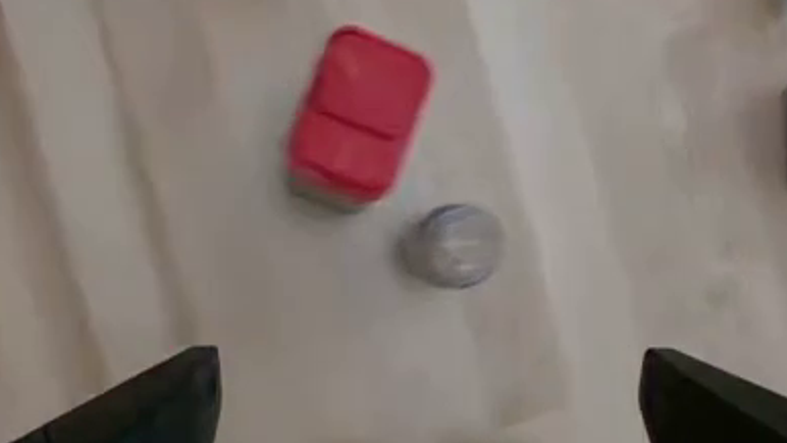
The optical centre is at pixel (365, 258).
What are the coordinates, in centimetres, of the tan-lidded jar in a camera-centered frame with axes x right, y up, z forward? [3.8, 0.6, 29.7]
